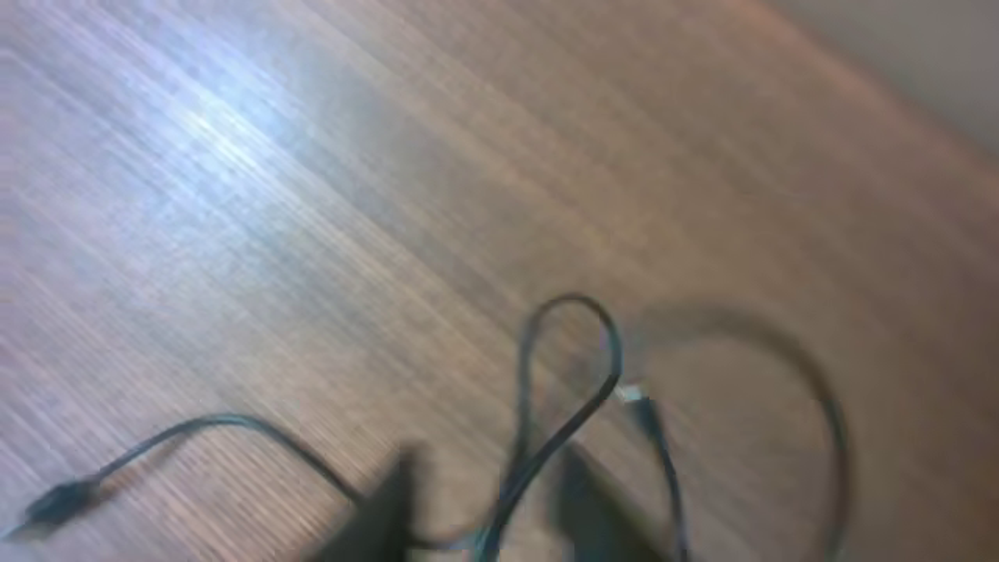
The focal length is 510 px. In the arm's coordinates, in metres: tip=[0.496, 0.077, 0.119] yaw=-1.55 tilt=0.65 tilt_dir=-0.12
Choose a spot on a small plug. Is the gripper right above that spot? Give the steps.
Small plug: pixel (67, 500)
Spot straight below the gripper: (464, 421)
Offset right in the image ≈ -0.161 m
Offset up in the image ≈ -0.033 m
Image right, in the arm's axes = (cos(yaw), sin(yaw)) = (cos(-1.55), sin(-1.55)) = (0.021, -1.000)
Image up, in the arm's axes = (-sin(yaw), cos(yaw)) = (1.000, 0.021)
Move = offset right × image right + offset up × image up = -0.161 × (0.021, -1.000) + (-0.033) × (1.000, 0.021) = (-0.036, 0.160) m
Goal = tip + move = (0.496, 0.077) + (-0.036, 0.160) = (0.460, 0.237) m
Length of the move = √((-0.036)² + 0.160²) = 0.164 m
Lined up (within 0.02 m)? 0.164 ≥ 0.02, so no
